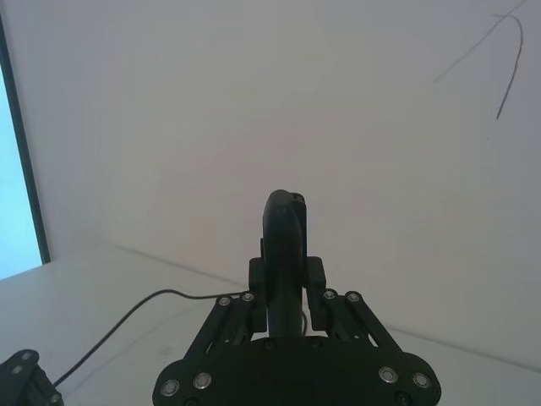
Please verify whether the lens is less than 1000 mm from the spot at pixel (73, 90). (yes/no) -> yes
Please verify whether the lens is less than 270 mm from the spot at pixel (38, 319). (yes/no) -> no
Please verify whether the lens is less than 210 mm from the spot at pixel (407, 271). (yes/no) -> no
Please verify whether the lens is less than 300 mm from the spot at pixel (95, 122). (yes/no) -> no
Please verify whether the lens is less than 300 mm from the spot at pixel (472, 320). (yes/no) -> no
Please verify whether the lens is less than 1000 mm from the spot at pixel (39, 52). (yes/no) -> yes
